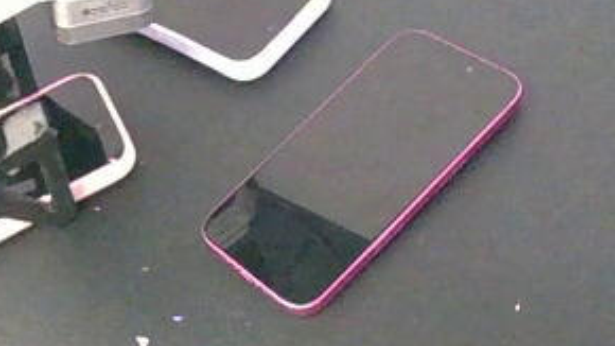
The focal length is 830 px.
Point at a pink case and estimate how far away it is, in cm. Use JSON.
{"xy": [454, 166], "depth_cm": 35.3}
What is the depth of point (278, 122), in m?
0.40
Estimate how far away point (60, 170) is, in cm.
36.4
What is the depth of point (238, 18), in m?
0.44
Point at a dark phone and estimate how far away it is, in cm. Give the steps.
Pixel: (408, 119)
Edge pixels: (248, 279), (472, 55)
Apparent span = √((472 - 248)² + (279 - 55)²) = 317 px
Actual span ≈ 14.8 cm
Distance = focal length · actual span / apparent span = 830 · 14.8 / 317 = 38.8 cm
